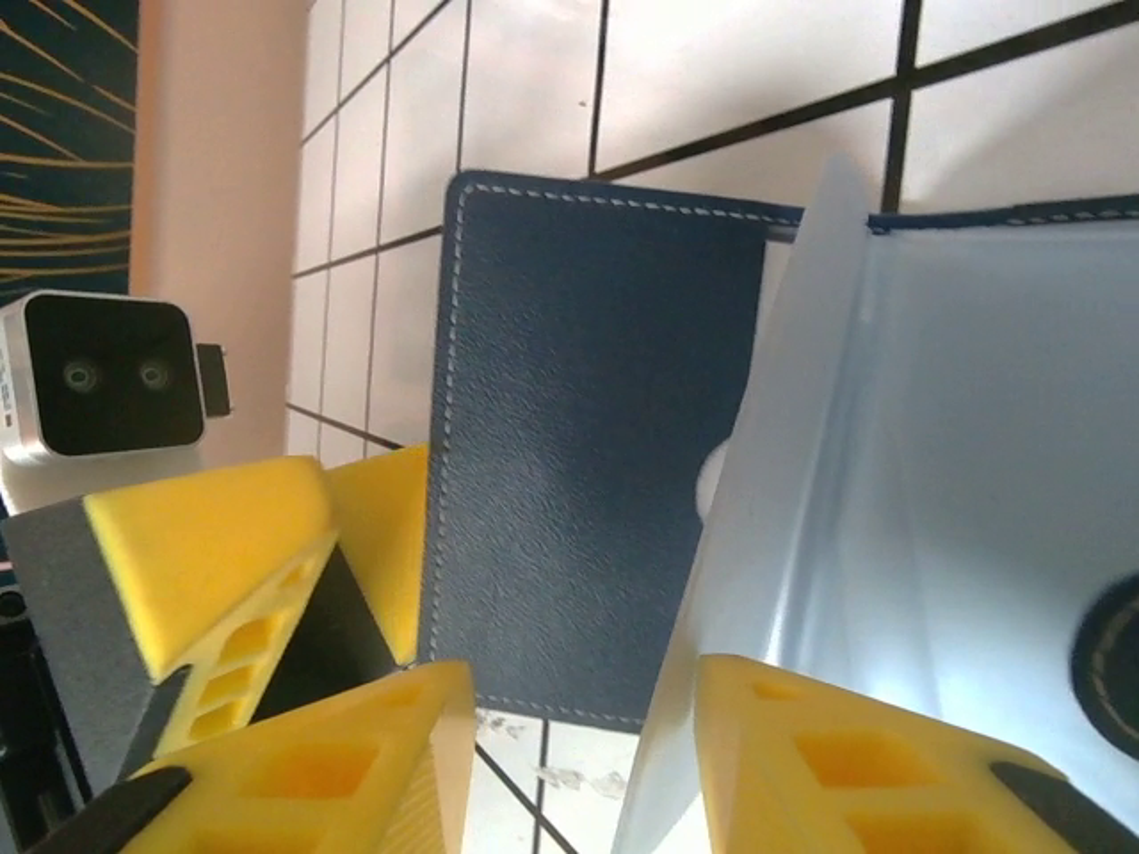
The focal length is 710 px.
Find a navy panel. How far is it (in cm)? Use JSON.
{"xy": [588, 445], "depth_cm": 12.6}
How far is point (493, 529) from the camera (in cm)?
13.0
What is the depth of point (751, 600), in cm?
12.1
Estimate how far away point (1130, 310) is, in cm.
9.3
